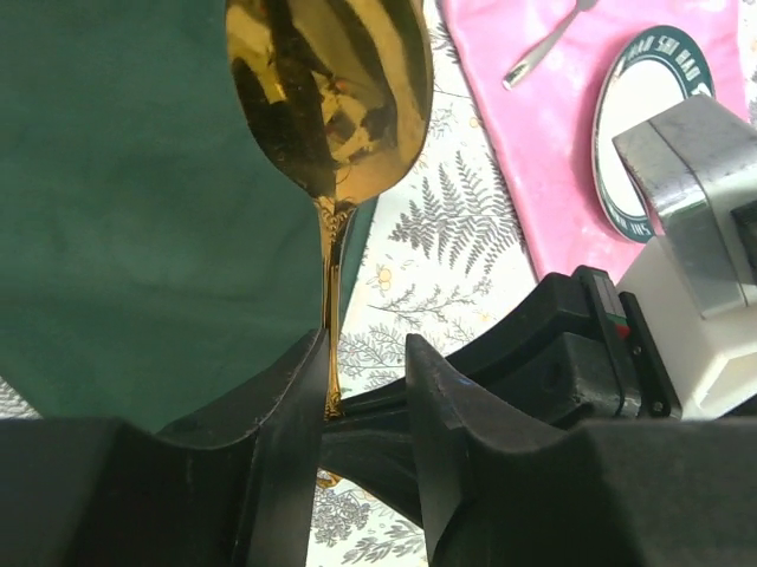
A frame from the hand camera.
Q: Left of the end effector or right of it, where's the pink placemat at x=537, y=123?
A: right
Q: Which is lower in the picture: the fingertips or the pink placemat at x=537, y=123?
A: the fingertips
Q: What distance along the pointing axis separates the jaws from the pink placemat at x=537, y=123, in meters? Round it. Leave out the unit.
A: 0.27
